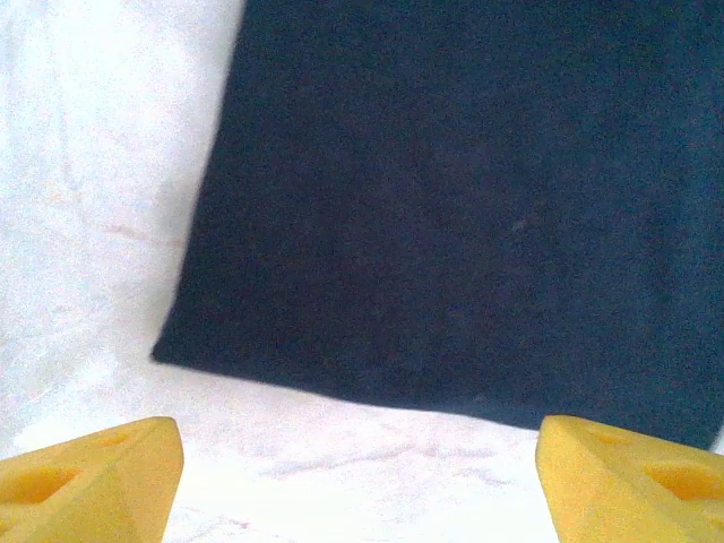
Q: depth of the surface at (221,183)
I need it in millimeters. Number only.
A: 144
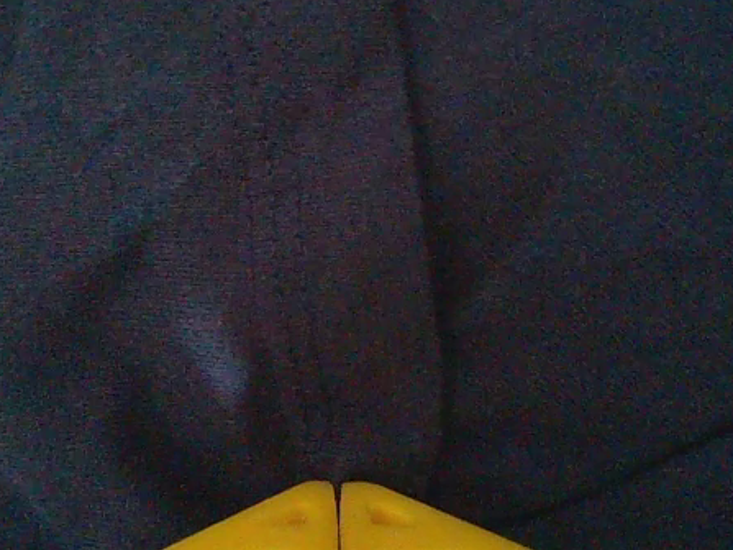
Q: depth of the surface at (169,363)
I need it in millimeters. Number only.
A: 95
